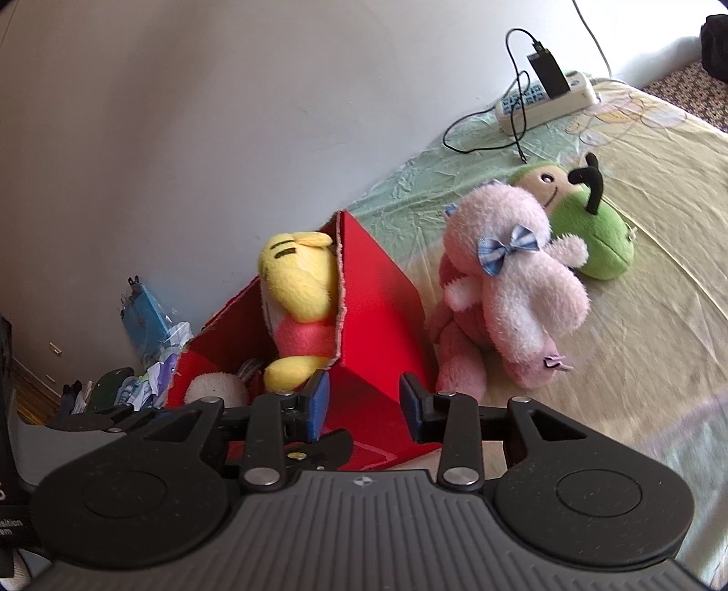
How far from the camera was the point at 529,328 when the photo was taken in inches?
7.26

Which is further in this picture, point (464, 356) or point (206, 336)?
point (206, 336)

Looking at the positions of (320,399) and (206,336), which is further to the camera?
(206,336)

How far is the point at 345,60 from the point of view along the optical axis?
516mm

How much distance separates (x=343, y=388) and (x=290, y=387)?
3.2 centimetres

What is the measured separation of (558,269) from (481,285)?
5.6 centimetres

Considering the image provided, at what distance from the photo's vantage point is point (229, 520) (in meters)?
0.043

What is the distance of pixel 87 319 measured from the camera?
100.7 centimetres

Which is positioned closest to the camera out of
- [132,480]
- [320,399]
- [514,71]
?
[132,480]

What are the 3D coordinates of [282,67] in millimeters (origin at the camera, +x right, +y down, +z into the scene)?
(-157, -432, 522)

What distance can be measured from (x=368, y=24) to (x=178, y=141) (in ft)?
1.526

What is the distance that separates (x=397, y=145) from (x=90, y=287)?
1.090 metres

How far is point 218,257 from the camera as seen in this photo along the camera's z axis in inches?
32.13

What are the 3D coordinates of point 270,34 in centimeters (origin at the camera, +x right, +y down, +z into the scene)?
(-17.7, -48.5, 47.4)

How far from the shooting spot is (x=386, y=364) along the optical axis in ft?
0.679

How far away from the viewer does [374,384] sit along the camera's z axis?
18.3cm

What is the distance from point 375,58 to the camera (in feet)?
1.683

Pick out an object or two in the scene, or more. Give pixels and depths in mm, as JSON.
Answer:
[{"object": "pink plush bunny", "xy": [519, 300], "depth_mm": 192}, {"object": "green plush", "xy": [596, 241], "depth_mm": 193}]
